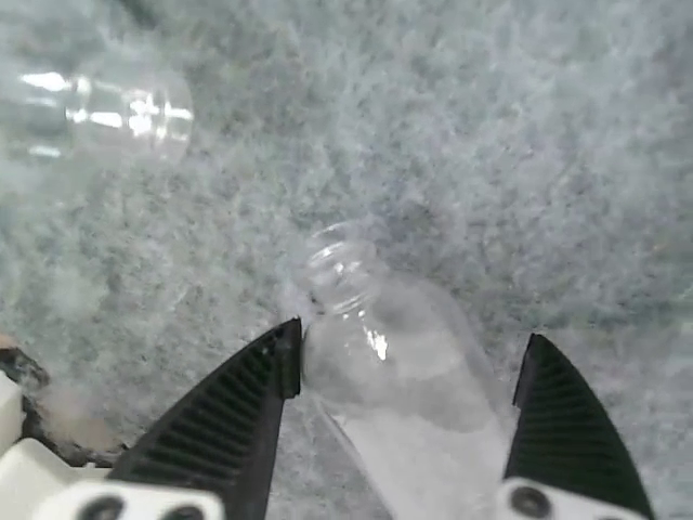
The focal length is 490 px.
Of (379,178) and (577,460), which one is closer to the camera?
(577,460)

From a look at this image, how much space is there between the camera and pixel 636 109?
0.11 m

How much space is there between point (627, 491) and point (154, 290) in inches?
4.88

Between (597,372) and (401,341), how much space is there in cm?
6.0

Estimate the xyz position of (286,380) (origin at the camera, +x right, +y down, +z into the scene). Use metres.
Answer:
(-0.017, 0.029, 0.118)

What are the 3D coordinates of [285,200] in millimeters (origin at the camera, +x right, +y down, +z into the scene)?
(-18, -15, 124)

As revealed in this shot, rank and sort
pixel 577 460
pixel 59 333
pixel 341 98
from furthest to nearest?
pixel 59 333
pixel 341 98
pixel 577 460

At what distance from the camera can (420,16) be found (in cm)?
10.2

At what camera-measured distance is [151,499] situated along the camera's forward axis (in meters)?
0.07

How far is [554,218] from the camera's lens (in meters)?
0.12

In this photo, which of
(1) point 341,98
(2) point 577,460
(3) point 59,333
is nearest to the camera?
(2) point 577,460

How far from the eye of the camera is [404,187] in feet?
0.39

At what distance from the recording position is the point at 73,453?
0.591 ft

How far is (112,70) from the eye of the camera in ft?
0.37

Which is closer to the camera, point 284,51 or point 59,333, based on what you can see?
point 284,51

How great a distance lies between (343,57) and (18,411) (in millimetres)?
165

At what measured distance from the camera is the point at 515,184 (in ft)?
0.38

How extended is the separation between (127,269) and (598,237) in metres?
0.13

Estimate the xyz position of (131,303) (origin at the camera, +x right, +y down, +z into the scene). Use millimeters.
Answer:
(-67, 13, 146)

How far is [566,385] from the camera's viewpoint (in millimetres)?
104

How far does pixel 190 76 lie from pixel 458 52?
6.1 cm

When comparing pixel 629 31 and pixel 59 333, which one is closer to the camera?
pixel 629 31

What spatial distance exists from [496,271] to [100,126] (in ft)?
0.35
